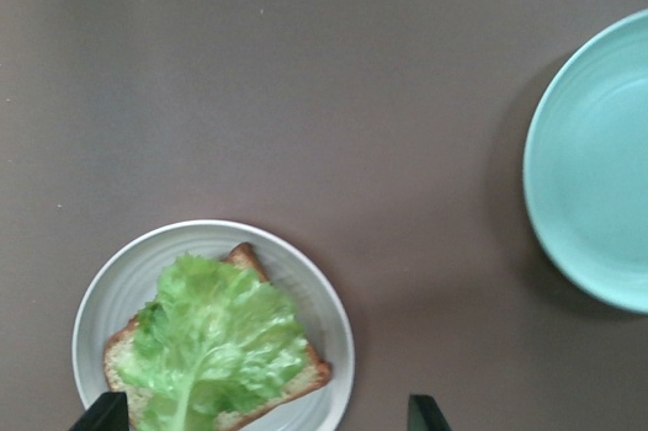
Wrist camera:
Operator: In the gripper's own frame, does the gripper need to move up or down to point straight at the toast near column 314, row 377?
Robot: down
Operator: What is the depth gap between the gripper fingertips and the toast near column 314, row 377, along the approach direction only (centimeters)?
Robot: 16.5
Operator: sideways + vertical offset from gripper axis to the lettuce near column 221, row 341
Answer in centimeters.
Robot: left: 4.3, then down: 2.9
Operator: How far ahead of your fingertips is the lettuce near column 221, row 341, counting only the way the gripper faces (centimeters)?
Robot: 14.7
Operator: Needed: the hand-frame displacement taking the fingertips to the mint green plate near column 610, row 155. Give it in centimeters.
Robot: right: 22.3, then up: 9.3, then forward: 17.2
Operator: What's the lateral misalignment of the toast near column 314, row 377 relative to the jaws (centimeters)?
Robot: right: 1.9
